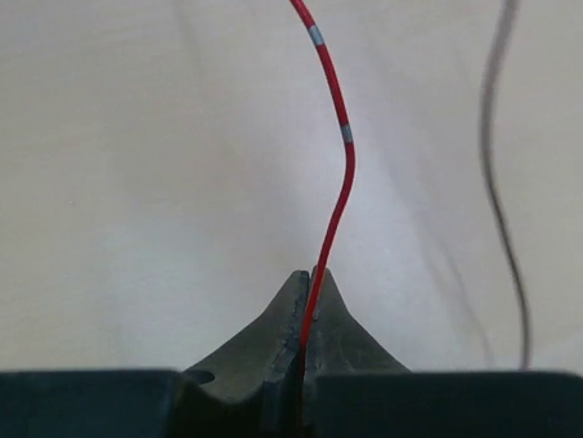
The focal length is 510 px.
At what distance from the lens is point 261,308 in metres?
0.19

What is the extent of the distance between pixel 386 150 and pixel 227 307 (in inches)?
3.43

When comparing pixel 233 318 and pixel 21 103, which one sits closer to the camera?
pixel 233 318

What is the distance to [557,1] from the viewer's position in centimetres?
21.1

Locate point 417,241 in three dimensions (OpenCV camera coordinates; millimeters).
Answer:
(48, 9, 191)

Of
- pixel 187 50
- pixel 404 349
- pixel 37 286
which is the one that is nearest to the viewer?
pixel 404 349

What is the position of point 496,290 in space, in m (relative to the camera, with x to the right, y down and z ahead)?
(0.076, 0.026, 0.183)

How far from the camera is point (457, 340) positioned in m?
0.18

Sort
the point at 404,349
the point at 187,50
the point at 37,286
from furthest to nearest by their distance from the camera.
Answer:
the point at 187,50, the point at 37,286, the point at 404,349

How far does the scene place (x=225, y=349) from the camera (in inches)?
3.50

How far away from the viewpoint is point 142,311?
0.20 metres

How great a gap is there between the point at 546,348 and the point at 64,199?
194 millimetres

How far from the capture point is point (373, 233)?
19.4 cm

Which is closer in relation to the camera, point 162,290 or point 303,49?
point 162,290

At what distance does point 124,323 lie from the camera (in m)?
0.20

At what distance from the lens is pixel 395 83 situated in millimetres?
209

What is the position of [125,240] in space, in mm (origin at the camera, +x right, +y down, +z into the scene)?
(-65, 8, 205)

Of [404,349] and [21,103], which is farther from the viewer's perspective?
[21,103]

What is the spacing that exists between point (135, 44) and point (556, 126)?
182 mm

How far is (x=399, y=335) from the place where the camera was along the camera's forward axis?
0.18 metres

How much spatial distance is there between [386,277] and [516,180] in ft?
0.21

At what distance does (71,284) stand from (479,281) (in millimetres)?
156

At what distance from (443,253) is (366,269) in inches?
1.17
